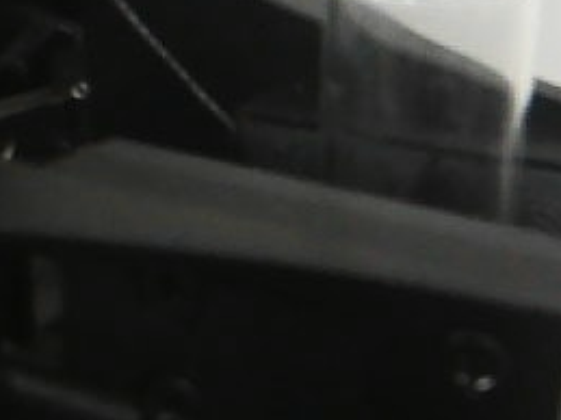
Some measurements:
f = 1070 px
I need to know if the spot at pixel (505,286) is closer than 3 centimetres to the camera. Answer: nope
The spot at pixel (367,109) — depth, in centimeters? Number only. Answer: 10.1
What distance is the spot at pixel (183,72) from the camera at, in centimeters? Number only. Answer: 14.5
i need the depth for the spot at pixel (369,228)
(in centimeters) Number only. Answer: 7.7
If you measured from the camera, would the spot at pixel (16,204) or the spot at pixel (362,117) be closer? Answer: spot at pixel (16,204)
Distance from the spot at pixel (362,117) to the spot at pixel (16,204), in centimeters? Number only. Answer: 3.6
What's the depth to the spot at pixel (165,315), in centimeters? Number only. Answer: 7.8
